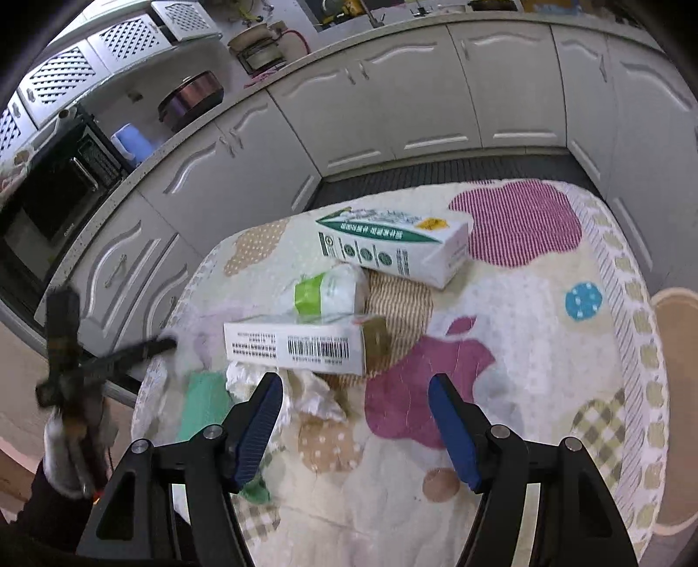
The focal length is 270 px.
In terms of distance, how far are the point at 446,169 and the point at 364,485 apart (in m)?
1.337

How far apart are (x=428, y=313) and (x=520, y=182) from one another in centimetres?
18.5

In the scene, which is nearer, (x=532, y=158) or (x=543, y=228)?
(x=543, y=228)

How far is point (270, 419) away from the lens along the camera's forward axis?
10.0 centimetres

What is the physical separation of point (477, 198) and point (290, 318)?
20.8 cm

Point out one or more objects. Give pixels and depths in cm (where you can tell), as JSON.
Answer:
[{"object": "large white-green carton", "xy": [393, 249], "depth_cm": 18.1}, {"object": "green scrap", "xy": [205, 406], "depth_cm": 18.6}, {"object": "wooden round seat", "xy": [676, 393]}, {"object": "green-and-white packet", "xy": [327, 295], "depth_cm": 20.5}, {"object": "barcode carton", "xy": [297, 349], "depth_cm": 15.2}]

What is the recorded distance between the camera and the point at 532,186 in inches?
8.18

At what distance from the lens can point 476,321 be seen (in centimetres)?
16.8

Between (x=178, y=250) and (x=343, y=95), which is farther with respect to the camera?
(x=343, y=95)

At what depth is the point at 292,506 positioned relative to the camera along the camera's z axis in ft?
0.478

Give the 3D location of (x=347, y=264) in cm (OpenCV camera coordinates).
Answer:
(-0.4, -3.8, 22.2)

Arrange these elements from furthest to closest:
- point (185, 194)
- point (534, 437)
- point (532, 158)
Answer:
point (532, 158) > point (185, 194) > point (534, 437)

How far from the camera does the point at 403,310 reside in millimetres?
198

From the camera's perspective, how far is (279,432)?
18.1 cm

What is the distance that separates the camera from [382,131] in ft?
3.686

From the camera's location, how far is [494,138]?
0.969 m

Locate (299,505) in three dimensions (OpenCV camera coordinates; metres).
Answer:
(-0.035, 0.133, 0.145)

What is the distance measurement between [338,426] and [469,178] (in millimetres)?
1215
